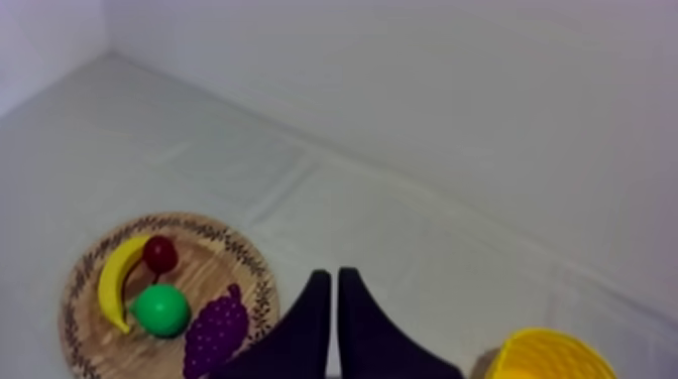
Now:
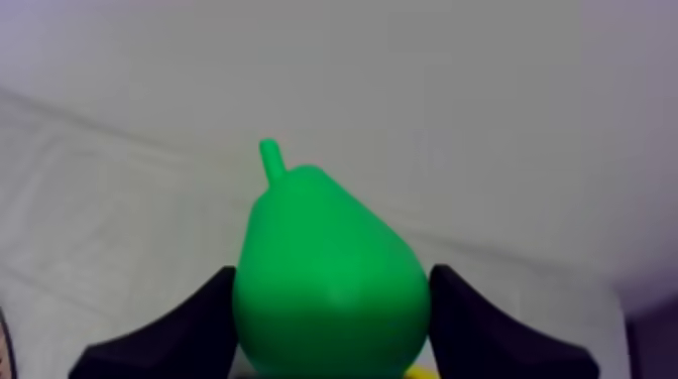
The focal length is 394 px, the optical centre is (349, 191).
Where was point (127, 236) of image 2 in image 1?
[389, 240]
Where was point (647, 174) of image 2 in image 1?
out of view
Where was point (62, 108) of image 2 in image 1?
[330, 137]
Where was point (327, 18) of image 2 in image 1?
[562, 112]
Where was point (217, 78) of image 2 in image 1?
[478, 140]
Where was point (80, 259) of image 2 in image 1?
[349, 248]
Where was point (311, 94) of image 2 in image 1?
[540, 162]
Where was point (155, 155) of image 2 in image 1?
[410, 189]
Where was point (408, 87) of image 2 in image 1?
[602, 164]
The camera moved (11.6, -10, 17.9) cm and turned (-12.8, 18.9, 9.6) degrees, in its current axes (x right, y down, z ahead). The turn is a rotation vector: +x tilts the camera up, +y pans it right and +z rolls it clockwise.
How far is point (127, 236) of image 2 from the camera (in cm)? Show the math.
In image 1: (389, 240)
Lens distortion: too large to triangulate
Depth by eye ≈ 38.1 cm
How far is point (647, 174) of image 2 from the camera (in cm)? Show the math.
In image 1: out of view, so can't triangulate
Depth by eye ≈ 39.4 cm
